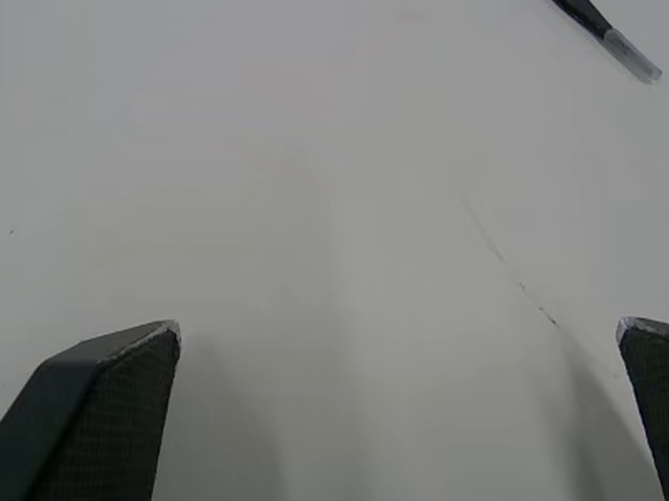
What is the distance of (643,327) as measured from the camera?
0.093 m

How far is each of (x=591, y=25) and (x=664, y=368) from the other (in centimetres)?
14.2

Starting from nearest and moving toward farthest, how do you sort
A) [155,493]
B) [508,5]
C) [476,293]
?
1. [155,493]
2. [476,293]
3. [508,5]

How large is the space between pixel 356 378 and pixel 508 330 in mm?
29

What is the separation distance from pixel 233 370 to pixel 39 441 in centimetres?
4.8

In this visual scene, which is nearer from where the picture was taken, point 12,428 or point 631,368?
point 12,428

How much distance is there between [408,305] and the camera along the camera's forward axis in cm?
11.9

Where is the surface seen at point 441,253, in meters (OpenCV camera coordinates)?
(0.021, 0.001, 0.128)

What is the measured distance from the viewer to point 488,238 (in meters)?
0.131

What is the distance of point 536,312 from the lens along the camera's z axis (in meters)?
0.119

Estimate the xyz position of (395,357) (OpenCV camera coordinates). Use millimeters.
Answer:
(10, 18, 112)

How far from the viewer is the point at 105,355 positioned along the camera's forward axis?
0.247ft

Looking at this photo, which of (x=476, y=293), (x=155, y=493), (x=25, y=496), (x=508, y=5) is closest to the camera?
(x=25, y=496)

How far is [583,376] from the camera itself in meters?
0.111

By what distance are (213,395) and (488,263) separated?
2.27 inches

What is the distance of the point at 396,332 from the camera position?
115mm

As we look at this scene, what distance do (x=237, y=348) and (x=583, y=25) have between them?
154 millimetres

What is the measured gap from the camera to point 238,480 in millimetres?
96

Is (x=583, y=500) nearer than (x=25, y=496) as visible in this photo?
No

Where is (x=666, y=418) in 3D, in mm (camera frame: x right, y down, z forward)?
(44, 22, 85)

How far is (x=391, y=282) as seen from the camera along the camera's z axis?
0.401 ft

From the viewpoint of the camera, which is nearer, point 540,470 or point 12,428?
point 12,428
